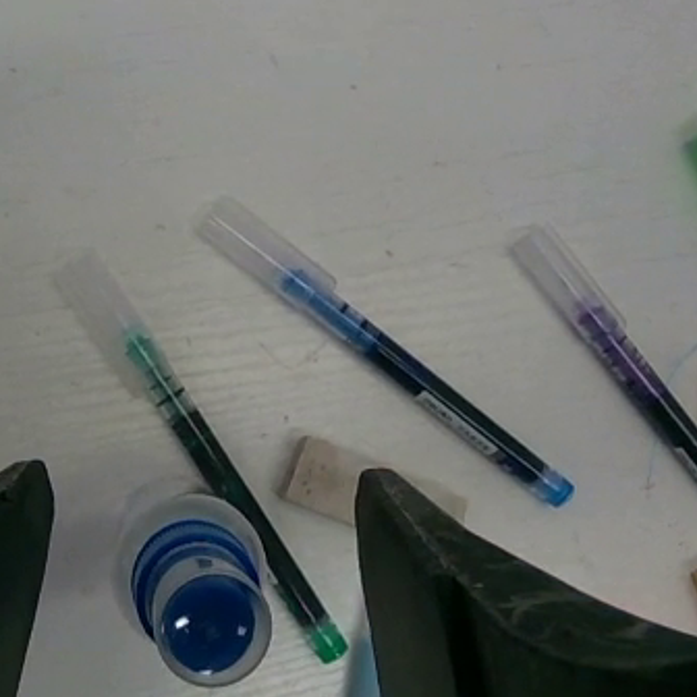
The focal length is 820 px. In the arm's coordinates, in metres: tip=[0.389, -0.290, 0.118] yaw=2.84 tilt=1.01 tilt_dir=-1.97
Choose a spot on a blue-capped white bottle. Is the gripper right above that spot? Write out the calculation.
Blue-capped white bottle: pixel (191, 552)
Where the gripper would land: (163, 488)
Error right in the image: about -0.004 m
Error up in the image: about -0.012 m
Image right, in the arm's axes = (cos(yaw), sin(yaw)) = (cos(2.84), sin(2.84)) = (-0.955, 0.297)
Image up, in the arm's axes = (-sin(yaw), cos(yaw)) = (-0.297, -0.955)
Move = error right * image right + error up * image up = -0.004 * (-0.955, 0.297) + (-0.012) * (-0.297, -0.955) = (0.007, 0.010) m
Goal = tip + move = (0.389, -0.290) + (0.007, 0.010) = (0.396, -0.280) m
Distance to move = sqrt(0.007^2 + 0.010^2) = 0.012 m
Lined up (within 0.02 m)? 0.012 < 0.02, so yes
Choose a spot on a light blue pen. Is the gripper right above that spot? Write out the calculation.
Light blue pen: pixel (233, 229)
Where the gripper would land: (163, 488)
Error right in the image: about 0.019 m
Error up in the image: about 0.079 m
Image right, in the arm's axes = (cos(yaw), sin(yaw)) = (cos(2.84), sin(2.84)) = (-0.955, 0.297)
Image up, in the arm's axes = (-sin(yaw), cos(yaw)) = (-0.297, -0.955)
Move = error right * image right + error up * image up = 0.019 * (-0.955, 0.297) + 0.079 * (-0.297, -0.955) = (-0.042, -0.070) m
Goal = tip + move = (0.389, -0.290) + (-0.042, -0.070) = (0.347, -0.360) m
Distance to move = sqrt((-0.042)^2 + (-0.070)^2) = 0.082 m
Lined up (within 0.02 m)? 0.082 >= 0.02, so no
